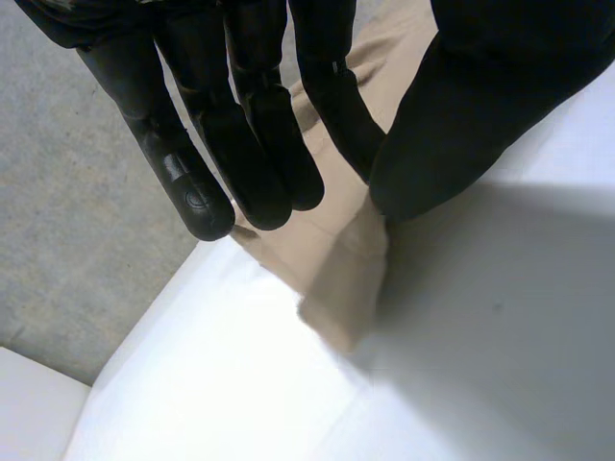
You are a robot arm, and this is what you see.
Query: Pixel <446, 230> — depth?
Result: 16.0 cm
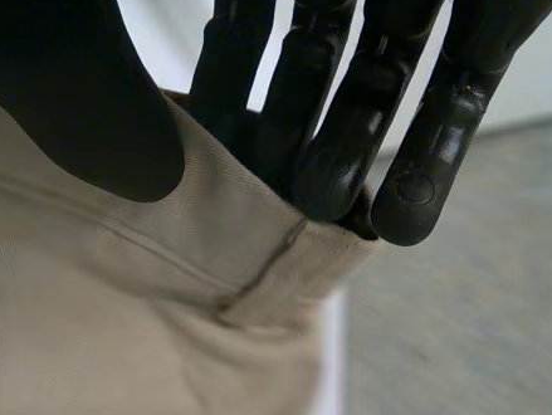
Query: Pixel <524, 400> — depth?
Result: 54.9 cm
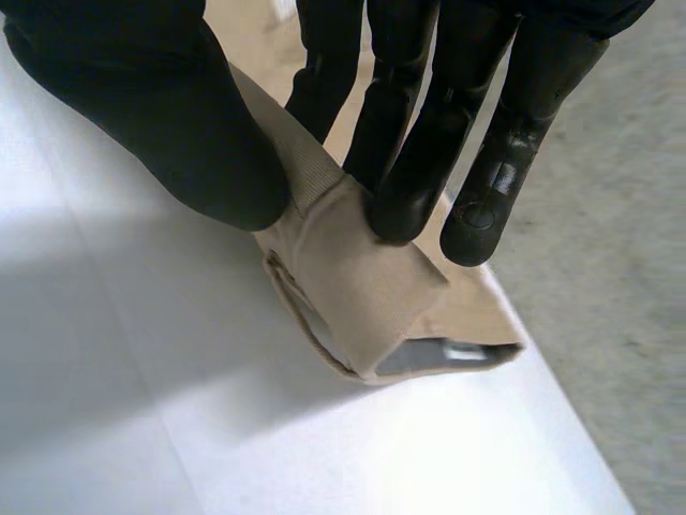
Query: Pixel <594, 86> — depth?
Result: 52.8 cm
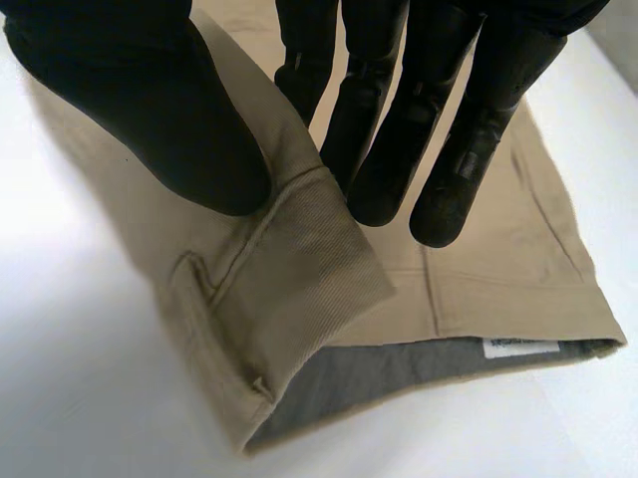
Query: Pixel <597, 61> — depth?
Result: 58.9 cm
